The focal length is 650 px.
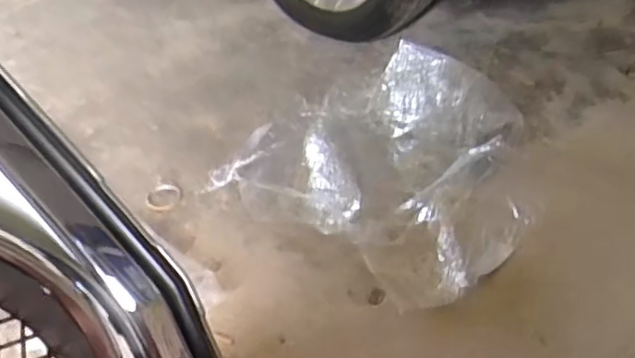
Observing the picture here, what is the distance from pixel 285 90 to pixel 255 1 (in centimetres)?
71.9

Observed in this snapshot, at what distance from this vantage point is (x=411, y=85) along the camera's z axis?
163.0 centimetres

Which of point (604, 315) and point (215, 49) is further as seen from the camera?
point (215, 49)

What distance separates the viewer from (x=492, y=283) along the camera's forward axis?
120.9 centimetres

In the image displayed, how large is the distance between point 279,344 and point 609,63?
4.445ft

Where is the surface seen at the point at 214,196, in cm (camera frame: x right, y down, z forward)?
(-23.7, 4.1, 150.0)

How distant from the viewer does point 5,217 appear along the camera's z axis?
0.27 meters

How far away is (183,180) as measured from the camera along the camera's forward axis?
158.9 cm

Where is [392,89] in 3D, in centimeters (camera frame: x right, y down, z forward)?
(19.3, -23.1, 167.5)

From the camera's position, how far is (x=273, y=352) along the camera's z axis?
3.813ft

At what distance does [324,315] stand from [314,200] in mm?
288

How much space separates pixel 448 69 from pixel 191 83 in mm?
811

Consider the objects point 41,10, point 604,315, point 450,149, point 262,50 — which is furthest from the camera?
point 41,10

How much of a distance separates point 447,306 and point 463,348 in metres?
0.09

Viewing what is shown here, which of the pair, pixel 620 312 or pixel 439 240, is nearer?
pixel 620 312

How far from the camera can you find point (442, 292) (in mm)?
1203

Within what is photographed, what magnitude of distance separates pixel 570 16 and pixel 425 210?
42.81 inches

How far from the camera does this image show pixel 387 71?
1.71 m

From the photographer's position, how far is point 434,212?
1329mm

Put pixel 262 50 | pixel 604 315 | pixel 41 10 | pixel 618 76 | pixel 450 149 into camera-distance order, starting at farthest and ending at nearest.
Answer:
pixel 41 10, pixel 262 50, pixel 618 76, pixel 450 149, pixel 604 315

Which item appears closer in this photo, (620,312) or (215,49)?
(620,312)

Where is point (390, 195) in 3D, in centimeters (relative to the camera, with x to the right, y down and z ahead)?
(16.3, 3.6, 145.2)

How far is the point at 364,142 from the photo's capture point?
1632mm
